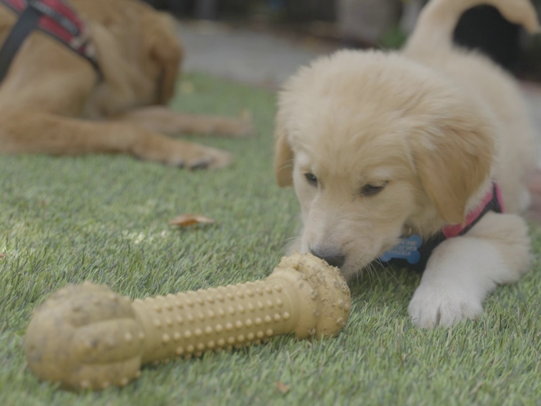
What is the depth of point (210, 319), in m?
1.213
